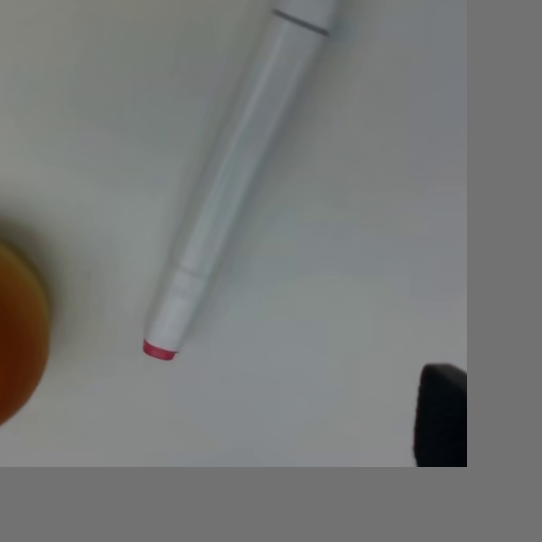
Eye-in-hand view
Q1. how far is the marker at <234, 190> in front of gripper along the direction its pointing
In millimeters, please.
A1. 98

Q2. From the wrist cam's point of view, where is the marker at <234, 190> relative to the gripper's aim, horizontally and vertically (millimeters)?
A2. right: 19, then up: 12

